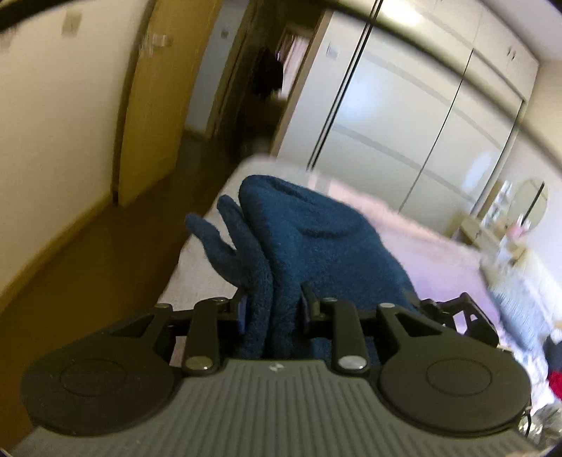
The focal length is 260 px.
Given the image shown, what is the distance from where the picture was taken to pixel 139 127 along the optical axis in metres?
1.37

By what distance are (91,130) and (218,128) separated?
218.5 centimetres

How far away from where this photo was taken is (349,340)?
6.9 centimetres

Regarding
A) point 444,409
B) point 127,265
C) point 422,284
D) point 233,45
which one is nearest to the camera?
point 444,409

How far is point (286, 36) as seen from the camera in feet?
8.17

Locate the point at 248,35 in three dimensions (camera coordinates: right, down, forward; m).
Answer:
(-0.303, -2.176, 2.450)

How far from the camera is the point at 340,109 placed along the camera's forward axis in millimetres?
1812

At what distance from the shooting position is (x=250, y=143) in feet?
9.14

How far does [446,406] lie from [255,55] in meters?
3.50

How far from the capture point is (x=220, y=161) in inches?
98.02

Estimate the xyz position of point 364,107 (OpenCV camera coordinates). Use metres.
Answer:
(0.679, -0.886, 1.784)

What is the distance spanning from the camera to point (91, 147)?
110.0 cm

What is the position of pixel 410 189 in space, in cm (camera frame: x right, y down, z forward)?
(117.3, -29.5, 204.0)

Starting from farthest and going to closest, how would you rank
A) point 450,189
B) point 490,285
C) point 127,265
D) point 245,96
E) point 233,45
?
point 245,96 > point 233,45 > point 450,189 > point 127,265 > point 490,285

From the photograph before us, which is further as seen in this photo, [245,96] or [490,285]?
[245,96]

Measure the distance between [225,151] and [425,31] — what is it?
7.695ft

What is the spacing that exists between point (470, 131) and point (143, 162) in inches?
104.61

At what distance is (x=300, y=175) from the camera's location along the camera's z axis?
100.4cm

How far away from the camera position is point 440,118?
5.687 feet

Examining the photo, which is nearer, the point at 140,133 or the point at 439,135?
the point at 140,133

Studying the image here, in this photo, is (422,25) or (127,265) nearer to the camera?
(127,265)

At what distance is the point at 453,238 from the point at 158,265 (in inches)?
94.73

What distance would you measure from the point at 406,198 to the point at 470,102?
109.9 cm
